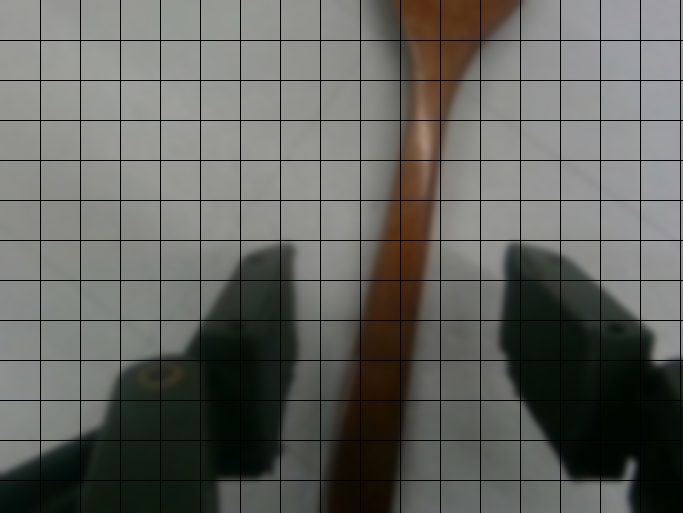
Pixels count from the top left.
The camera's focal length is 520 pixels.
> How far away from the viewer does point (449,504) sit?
Estimated at 12.1 cm.
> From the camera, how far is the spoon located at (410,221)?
Depth: 11.5 cm.
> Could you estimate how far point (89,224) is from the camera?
About 12.7 cm from the camera.
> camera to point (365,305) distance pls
Around 11.6 cm.
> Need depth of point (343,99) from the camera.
About 12.4 cm.
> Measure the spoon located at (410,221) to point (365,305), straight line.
About 2.1 cm, straight-line.
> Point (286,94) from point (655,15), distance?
Looks like 9.0 cm.
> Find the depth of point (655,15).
12.2 cm or so.
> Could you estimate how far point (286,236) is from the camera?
12.4 cm from the camera.
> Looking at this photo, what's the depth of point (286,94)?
I'd say 12.5 cm.
